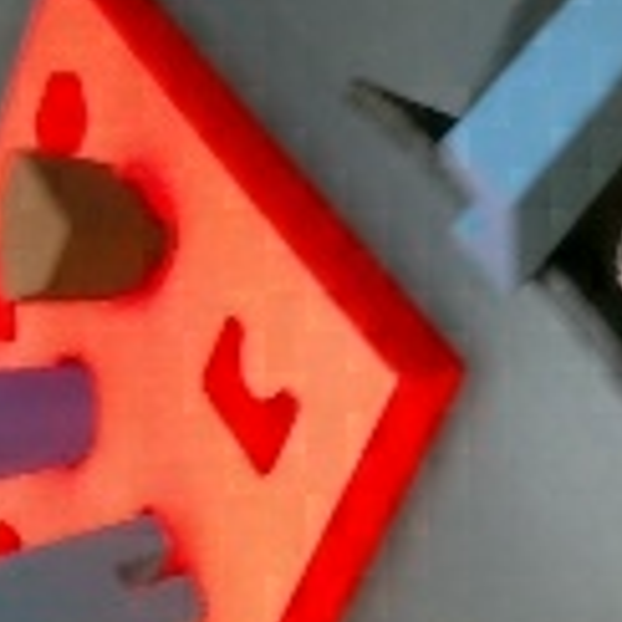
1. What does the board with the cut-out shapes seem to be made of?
It looks like it is made of plastic.
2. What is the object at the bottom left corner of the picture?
A grey piece with a notch in its end
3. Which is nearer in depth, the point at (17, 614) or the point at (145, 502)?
The point at (17, 614)
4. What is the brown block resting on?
The brown block is on the red board.
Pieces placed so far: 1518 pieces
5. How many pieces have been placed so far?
1518 pieces
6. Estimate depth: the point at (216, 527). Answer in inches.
12.1 inches
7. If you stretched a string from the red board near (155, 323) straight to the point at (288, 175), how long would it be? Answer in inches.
2.7 inches
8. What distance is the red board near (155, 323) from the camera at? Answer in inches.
12.9 inches
